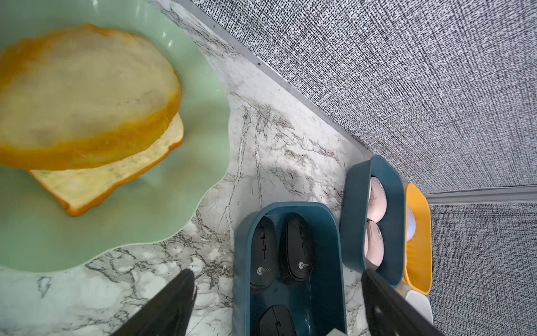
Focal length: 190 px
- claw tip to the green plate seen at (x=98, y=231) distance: 15.3 centimetres.
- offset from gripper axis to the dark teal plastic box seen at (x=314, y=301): 6.4 centimetres right; 21.9 centimetres down.
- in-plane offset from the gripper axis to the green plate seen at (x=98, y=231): 14.2 centimetres left; 2.1 centimetres down.
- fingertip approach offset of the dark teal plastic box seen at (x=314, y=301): 11.6 centimetres.
